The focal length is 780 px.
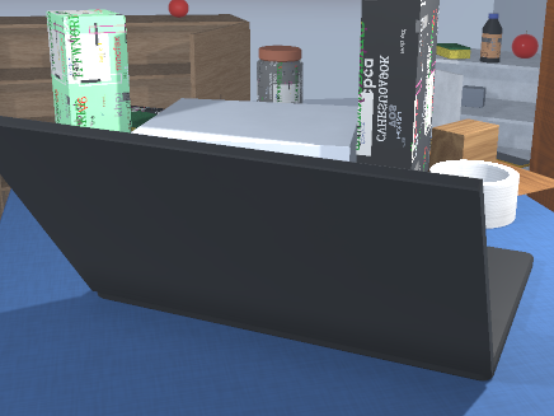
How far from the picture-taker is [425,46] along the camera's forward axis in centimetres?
84.0

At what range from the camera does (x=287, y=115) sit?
99.3 centimetres

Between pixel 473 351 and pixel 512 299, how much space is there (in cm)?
13.6

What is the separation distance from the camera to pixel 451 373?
0.540 metres

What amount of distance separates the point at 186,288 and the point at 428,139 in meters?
0.493

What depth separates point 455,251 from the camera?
1.382ft

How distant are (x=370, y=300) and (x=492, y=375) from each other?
11.0cm

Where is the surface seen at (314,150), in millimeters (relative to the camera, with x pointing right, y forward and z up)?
(42, 856, 63)

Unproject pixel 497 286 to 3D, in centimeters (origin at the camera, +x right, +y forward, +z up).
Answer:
(18.7, 64.8, -6.7)

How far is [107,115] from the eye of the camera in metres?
0.927

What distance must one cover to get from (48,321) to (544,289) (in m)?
0.416

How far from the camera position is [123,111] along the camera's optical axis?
93.5 centimetres

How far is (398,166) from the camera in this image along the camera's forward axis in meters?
0.830

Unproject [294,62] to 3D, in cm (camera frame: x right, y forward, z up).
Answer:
(2.4, 105.9, 19.9)

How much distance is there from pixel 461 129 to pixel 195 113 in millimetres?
342

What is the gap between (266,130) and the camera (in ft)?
3.003

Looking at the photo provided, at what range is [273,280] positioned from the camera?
0.527 meters
